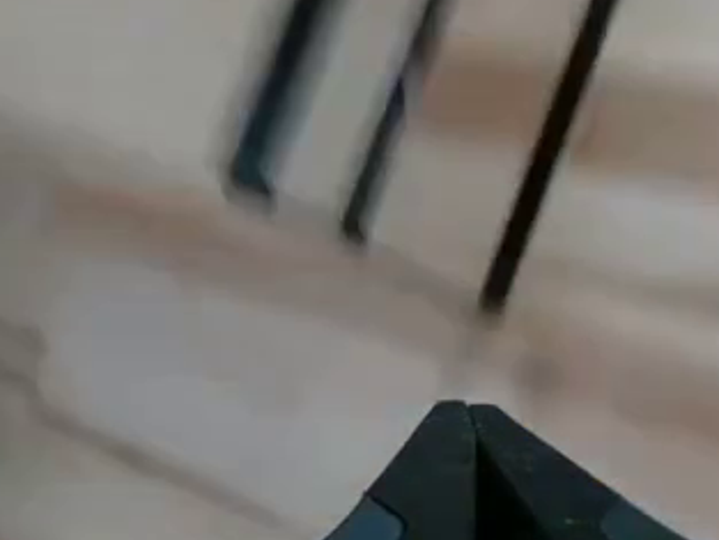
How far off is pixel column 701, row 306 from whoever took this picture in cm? approximately 26.3 cm
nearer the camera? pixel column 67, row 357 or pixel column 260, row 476 pixel column 260, row 476
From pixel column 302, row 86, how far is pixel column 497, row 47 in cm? approximately 8.9 cm
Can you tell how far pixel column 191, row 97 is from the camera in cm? approximately 36.3 cm
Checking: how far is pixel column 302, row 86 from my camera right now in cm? approximately 34.1 cm
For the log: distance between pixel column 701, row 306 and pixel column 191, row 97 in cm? approximately 24.6 cm
